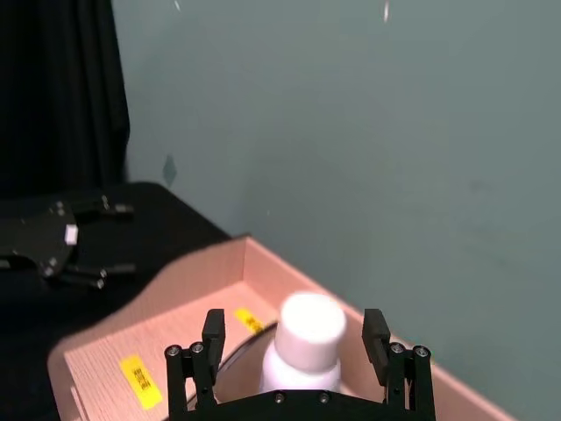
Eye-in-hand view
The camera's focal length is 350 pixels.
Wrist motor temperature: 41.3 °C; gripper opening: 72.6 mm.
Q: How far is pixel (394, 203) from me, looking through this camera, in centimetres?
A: 37.7
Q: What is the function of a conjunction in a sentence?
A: A conjunction joins words, phrases or clauses together.
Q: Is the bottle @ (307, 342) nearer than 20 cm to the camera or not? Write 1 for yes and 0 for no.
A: 1
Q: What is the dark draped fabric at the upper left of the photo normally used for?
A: Covering or screening off an area
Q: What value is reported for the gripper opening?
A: 72.6 mm
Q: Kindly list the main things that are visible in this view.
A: The view shows a white bottle, a black gripper, a wooden box with yellow labels, a black mechanical device, black fabric and a blue-grey wall.
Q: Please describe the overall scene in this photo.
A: A black two-fingered gripper is positioned around a white capped container, with a pale wooden box bearing yellow labels nearby. Behind it are a plain blue-grey wall and, to the left, black fabric. A second black mechanical device rests on a dark surface at the left.
